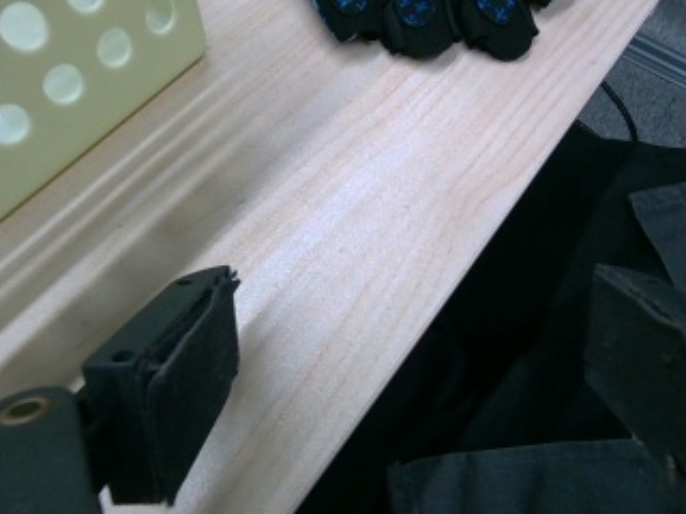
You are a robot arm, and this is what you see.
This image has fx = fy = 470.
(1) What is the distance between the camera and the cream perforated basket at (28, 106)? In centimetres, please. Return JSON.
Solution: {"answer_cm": 10.8}
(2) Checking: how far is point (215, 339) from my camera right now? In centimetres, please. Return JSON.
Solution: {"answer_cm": 8.3}
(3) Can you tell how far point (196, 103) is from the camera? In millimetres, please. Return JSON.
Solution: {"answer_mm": 139}
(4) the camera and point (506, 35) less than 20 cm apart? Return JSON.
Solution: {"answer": true}
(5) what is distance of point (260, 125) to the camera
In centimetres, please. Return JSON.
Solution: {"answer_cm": 13.6}
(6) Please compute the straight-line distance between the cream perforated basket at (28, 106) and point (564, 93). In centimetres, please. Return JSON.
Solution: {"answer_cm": 14.6}
